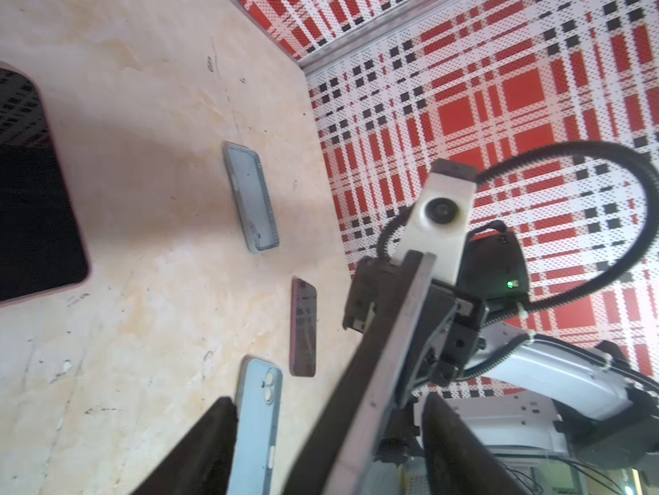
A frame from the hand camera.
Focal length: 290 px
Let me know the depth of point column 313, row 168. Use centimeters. about 68.4 centimeters
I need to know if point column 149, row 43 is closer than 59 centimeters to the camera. yes
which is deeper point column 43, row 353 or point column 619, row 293 point column 619, row 293
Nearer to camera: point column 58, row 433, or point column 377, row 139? point column 58, row 433
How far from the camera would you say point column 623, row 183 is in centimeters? about 59.9 centimeters
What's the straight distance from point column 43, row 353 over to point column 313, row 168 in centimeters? about 56.4 centimeters
